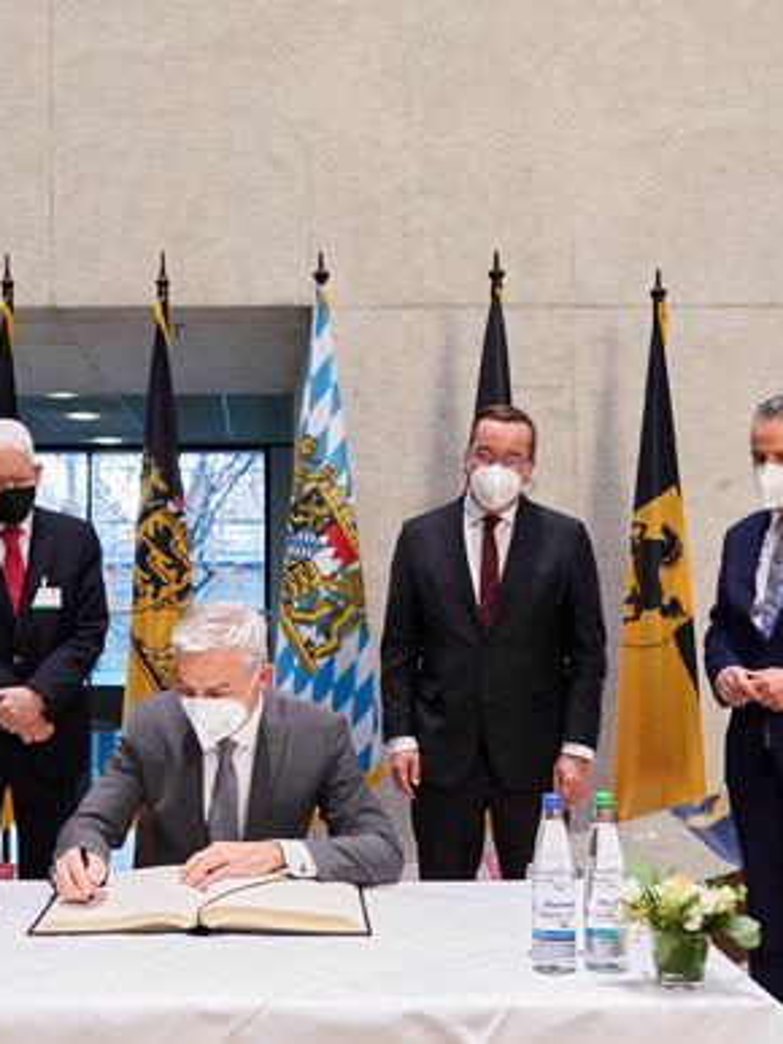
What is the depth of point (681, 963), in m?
1.845
